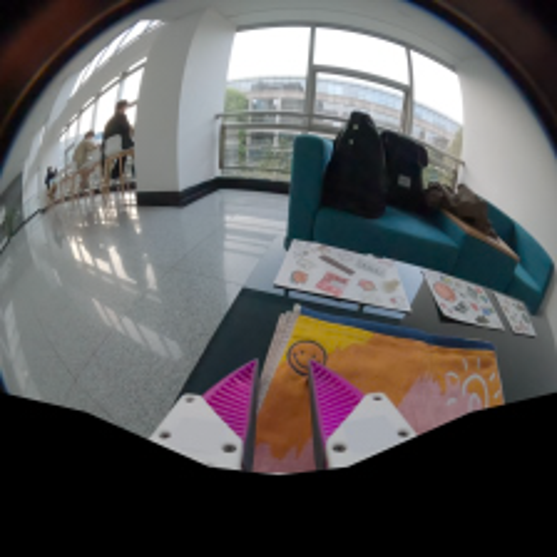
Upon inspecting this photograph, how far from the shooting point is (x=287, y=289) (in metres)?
0.313

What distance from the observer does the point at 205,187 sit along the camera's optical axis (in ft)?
8.045

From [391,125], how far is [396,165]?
1.747 metres

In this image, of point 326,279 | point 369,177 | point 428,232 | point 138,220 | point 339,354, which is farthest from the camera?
point 138,220

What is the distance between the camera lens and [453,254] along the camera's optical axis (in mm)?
633

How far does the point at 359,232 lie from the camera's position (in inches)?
27.78

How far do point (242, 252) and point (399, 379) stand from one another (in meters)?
1.307

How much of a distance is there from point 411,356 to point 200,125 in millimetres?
2759

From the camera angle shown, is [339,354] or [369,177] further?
[369,177]

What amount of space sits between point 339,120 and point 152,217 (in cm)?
236.9

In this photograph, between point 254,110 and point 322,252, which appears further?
point 254,110

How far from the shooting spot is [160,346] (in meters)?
0.780

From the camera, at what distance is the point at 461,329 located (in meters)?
0.249

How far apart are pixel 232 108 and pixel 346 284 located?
301.0cm

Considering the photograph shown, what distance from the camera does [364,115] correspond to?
497mm

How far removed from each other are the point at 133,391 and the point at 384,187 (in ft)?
3.912

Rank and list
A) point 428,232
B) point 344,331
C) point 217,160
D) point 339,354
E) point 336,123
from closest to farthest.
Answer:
point 339,354 → point 344,331 → point 428,232 → point 336,123 → point 217,160

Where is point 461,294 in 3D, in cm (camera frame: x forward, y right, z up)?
(32.4, 37.3, -3.4)

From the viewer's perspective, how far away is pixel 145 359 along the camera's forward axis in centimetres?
71.8

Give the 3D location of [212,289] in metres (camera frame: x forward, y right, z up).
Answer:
(1.091, -0.343, -0.061)

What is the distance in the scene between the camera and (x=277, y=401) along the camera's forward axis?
16.9cm

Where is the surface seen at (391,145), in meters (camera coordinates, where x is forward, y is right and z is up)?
(0.877, 0.599, 0.703)

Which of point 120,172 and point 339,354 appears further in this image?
point 120,172
